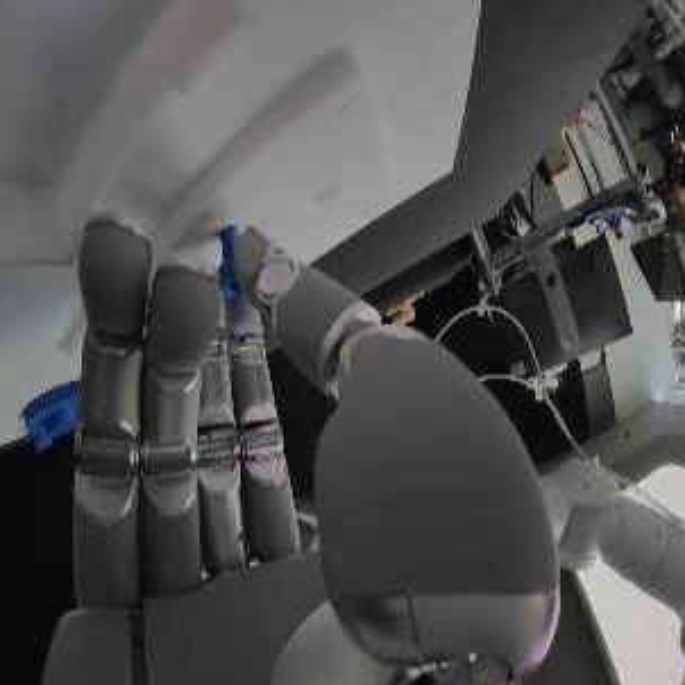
Kindly provide the distance between point (89, 209) and point (377, 237).
Options: 604 mm | 276 mm
276 mm
What is the distance between the camera and point (252, 196)?
Options: 241 mm | 117 mm
117 mm
Okay, point (325, 39) versus point (377, 237): which one's closer to the camera?
Options: point (325, 39) | point (377, 237)
point (325, 39)
How far is point (200, 164) from me, looking through this camera?
Options: 134 mm | 87 mm
87 mm
